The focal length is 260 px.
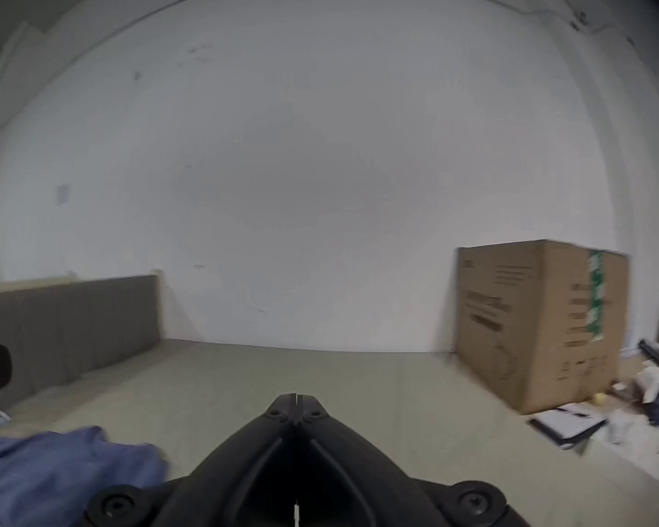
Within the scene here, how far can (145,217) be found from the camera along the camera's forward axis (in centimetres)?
118.9

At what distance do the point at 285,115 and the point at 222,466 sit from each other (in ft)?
4.596

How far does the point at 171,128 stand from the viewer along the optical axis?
1.187 m

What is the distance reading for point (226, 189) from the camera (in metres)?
1.184

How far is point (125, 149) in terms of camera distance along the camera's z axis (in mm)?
1191

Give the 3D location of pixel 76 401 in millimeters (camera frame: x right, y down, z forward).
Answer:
(-732, 393, 427)

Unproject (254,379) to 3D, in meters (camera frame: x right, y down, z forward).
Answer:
(-0.251, 0.396, 0.797)

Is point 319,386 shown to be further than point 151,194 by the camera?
No

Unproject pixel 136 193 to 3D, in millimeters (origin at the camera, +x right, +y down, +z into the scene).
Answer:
(-1097, -440, 1191)

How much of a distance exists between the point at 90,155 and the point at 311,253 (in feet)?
5.665

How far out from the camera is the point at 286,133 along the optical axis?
1.178 metres

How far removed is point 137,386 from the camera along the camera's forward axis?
0.617 meters

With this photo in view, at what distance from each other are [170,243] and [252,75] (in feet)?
3.459

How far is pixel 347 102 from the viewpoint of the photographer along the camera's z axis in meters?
1.172

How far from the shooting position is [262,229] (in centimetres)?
118.0

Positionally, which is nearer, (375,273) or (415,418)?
(415,418)

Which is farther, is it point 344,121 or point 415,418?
point 344,121

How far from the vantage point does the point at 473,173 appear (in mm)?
1153

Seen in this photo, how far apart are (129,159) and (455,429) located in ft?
6.521

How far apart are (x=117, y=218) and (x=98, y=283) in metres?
0.675

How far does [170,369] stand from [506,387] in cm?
118.7
